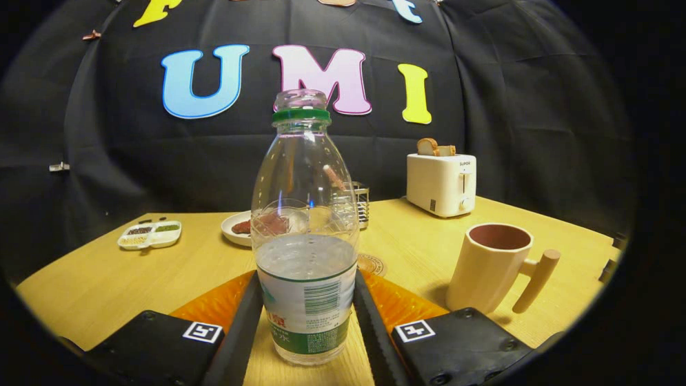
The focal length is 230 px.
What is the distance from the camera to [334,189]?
10.7 centimetres

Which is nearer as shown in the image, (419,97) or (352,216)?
(352,216)

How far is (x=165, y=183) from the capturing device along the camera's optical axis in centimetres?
53.5

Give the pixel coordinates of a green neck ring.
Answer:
[302, 114]

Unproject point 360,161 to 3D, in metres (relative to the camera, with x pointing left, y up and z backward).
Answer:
(-0.059, 0.120, -0.747)

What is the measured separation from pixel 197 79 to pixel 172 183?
1.264 feet

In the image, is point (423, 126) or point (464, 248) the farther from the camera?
point (423, 126)

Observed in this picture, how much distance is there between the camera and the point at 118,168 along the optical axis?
0.456 meters

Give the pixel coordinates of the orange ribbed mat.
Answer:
[403,302]

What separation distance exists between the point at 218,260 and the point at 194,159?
40.5 centimetres

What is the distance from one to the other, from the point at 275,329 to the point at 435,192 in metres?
0.492

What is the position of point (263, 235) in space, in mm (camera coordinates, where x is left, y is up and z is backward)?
(39, -25, -104)

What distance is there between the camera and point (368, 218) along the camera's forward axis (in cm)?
53.4

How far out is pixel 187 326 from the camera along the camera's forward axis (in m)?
0.059

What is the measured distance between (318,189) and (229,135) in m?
0.602

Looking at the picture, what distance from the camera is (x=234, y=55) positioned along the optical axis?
528 mm

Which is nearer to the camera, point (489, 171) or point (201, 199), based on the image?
point (201, 199)

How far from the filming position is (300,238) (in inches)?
4.01

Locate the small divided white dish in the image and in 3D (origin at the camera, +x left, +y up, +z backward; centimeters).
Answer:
[149,235], at (41.7, -11.7, -35.5)

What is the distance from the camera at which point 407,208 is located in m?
0.600
